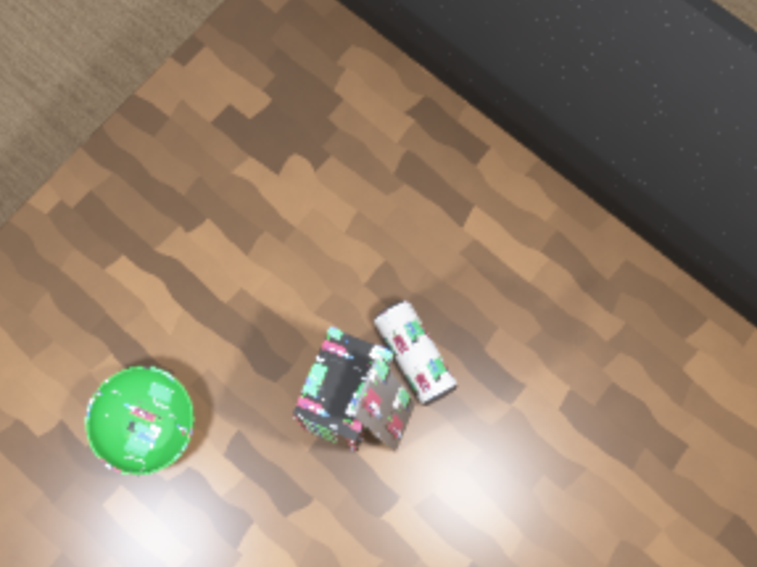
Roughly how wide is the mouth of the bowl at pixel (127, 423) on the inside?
5 inches
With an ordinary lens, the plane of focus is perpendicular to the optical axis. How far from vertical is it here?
76°
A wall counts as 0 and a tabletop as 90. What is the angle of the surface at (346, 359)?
90°
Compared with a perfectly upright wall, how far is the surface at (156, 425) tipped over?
89°
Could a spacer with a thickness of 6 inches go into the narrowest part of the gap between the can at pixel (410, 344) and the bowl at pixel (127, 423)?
yes
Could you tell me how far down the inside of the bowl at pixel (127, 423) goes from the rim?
2 inches
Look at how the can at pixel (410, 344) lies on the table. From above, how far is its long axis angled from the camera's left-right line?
60°
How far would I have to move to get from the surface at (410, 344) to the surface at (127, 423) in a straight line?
15 inches
